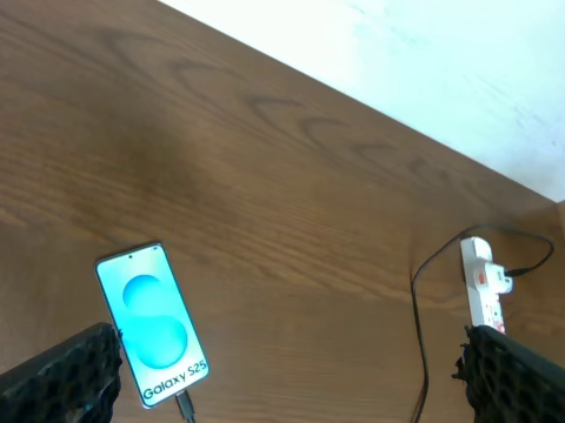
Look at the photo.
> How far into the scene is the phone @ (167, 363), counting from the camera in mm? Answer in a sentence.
I'd estimate 369 mm.
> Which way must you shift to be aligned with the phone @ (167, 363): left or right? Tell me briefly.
Should be left.
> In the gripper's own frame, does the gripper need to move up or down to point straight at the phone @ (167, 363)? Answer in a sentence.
You'd move down.
